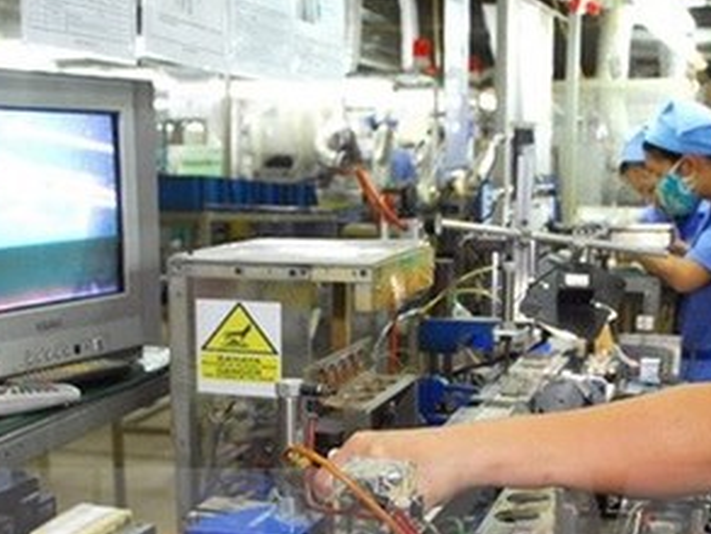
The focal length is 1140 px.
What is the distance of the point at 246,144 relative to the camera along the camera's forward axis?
22.6 ft

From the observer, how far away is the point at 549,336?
2.26 meters

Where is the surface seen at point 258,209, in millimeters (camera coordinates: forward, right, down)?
(4263, -355, -205)

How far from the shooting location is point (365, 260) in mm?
1537

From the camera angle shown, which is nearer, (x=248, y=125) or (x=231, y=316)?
(x=231, y=316)

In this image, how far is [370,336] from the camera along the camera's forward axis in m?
1.73

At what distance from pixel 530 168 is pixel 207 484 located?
1334mm

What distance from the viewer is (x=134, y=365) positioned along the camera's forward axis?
6.06 ft

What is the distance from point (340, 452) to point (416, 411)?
1.04m

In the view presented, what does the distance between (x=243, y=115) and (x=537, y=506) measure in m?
5.91

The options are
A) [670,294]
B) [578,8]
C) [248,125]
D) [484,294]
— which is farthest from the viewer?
[248,125]

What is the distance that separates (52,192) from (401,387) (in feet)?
1.94

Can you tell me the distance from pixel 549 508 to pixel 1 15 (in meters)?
3.15

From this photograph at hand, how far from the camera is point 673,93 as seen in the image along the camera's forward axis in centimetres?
483

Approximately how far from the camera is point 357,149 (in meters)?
6.26

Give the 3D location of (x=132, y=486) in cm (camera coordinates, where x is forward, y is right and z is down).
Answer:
(426, -84, 83)

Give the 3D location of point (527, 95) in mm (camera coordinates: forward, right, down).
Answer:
(4723, 710, -696)

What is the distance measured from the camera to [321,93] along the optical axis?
6.83m

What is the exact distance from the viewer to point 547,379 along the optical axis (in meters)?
1.75

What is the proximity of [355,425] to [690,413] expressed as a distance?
657 mm

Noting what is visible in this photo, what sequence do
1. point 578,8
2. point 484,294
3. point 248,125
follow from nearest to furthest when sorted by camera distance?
point 484,294 → point 578,8 → point 248,125

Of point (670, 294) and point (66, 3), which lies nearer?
point (66, 3)

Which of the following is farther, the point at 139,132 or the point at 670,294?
the point at 670,294
